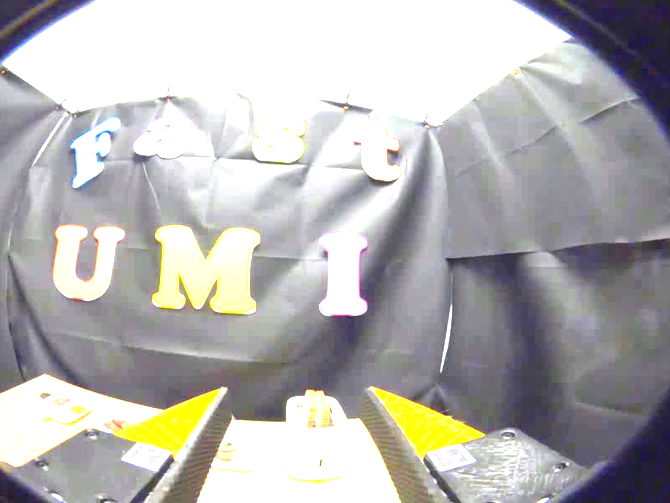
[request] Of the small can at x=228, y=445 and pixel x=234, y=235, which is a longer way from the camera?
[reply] I think pixel x=234, y=235.
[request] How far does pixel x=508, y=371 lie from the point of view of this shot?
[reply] About 62.6 centimetres.
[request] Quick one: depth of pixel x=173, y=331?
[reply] Estimated at 68.4 centimetres.
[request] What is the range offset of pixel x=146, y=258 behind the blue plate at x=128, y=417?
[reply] Pixel x=146, y=258 is 27.3 centimetres farther back.
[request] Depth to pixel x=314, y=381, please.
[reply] It's 79.2 centimetres away.
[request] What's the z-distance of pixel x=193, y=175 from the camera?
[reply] Roughly 77.1 centimetres.
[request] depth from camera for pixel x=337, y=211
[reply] It's roughly 91.6 centimetres from the lens.
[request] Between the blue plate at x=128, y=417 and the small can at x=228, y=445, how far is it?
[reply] Around 37.1 centimetres.
